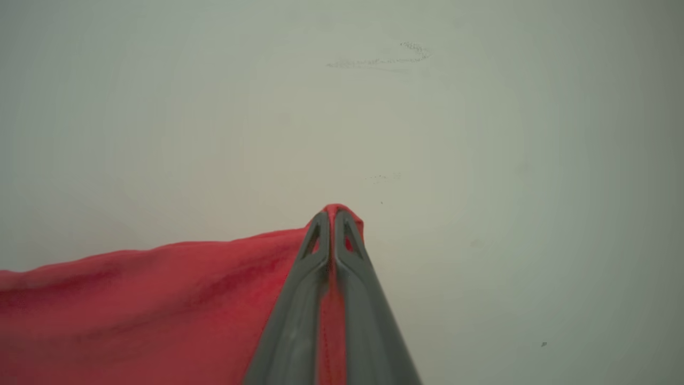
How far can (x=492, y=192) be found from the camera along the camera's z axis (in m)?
0.25

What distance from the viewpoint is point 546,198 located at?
0.791 ft

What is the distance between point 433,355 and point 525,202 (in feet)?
0.55

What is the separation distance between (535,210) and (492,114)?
0.10 metres

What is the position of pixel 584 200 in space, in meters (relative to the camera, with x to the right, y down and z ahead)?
(0.226, -0.011, 0.237)

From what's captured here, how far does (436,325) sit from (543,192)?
0.527 feet

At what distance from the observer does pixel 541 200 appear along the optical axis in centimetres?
24.2

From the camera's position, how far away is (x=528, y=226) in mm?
243

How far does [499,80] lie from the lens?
0.25m

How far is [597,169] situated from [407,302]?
0.722 feet

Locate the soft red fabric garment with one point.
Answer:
[133, 300]

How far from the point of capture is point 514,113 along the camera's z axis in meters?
0.24

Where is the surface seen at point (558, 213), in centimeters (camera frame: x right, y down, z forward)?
(20.2, 0.1, 23.9)

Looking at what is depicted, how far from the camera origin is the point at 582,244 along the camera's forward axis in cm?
23.7

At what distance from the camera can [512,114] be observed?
0.805ft
